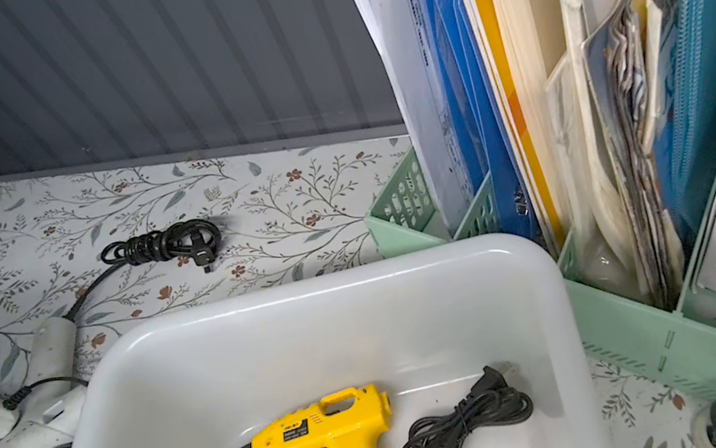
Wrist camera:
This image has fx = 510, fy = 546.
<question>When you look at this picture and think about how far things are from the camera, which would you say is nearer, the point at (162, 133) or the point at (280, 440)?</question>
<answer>point at (280, 440)</answer>
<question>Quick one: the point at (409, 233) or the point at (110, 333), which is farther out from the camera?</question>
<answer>point at (110, 333)</answer>
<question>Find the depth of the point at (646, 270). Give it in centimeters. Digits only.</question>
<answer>33.0</answer>
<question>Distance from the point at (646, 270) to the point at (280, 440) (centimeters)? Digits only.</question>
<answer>29.7</answer>
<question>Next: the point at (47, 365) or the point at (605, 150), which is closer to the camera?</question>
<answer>point at (605, 150)</answer>
